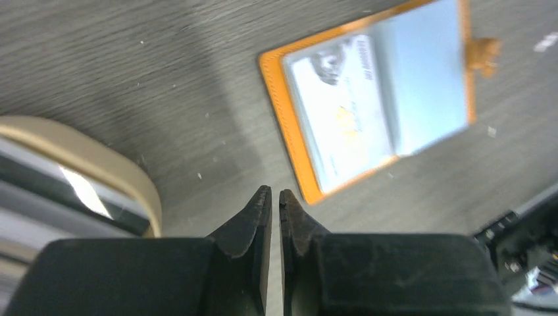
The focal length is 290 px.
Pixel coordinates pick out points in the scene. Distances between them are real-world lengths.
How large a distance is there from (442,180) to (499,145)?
6.9 cm

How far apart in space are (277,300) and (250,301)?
17.2 centimetres

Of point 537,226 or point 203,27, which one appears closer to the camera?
point 203,27

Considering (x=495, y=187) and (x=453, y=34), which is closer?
(x=453, y=34)

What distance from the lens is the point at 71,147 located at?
11.2cm

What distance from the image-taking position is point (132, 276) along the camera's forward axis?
31mm

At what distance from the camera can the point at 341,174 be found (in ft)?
0.645

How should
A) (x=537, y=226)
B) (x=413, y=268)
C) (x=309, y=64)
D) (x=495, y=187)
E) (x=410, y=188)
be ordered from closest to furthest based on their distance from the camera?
(x=413, y=268) < (x=309, y=64) < (x=410, y=188) < (x=495, y=187) < (x=537, y=226)

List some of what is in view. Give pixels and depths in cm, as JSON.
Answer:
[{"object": "holder", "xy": [376, 99], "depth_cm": 18.9}]

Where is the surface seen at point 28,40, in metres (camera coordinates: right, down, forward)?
(-0.114, -0.054, 0.128)

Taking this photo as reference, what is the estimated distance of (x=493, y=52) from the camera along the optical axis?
7.89 inches

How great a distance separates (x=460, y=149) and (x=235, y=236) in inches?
9.14

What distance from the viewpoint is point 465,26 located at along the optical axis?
0.679 feet

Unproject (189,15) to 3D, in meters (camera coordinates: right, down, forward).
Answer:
(-0.047, -0.075, 0.147)

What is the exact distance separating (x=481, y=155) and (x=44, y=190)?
31.4 cm

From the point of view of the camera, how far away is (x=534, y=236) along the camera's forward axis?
0.959ft

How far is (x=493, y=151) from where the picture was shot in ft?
0.834

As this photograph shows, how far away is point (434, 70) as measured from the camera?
198 millimetres
